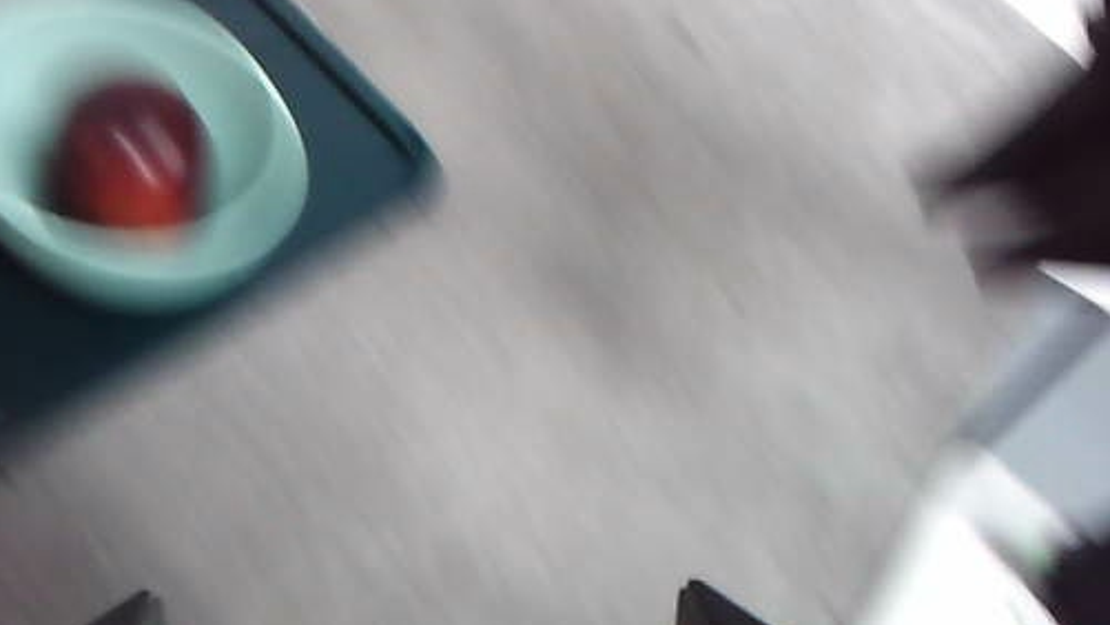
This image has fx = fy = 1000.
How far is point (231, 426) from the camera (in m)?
0.369
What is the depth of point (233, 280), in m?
0.397
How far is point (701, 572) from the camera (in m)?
0.410
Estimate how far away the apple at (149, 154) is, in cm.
35.3
